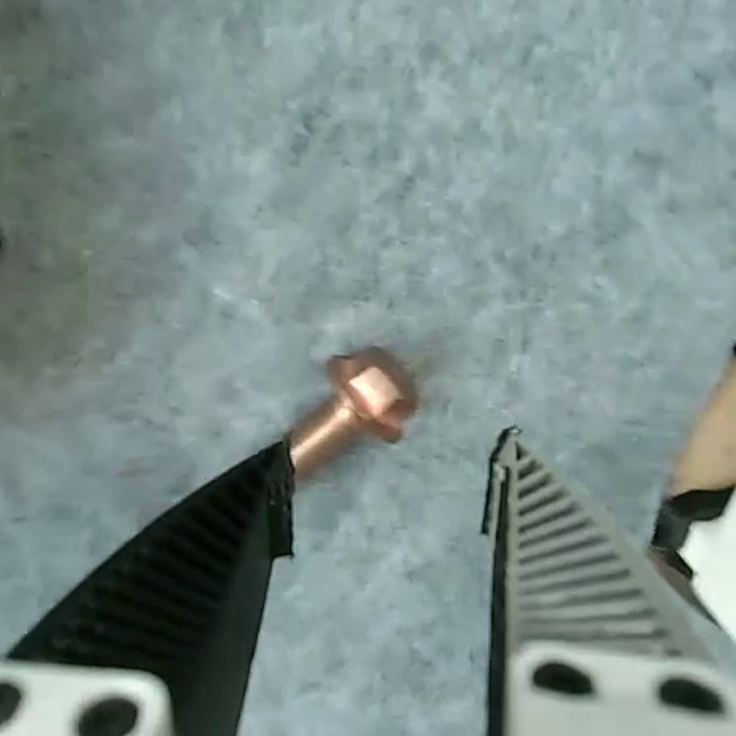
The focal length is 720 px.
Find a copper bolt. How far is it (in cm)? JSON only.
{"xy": [372, 400], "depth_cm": 13.7}
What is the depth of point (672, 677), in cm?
7.2
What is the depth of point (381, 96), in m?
0.125
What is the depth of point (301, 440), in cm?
14.7
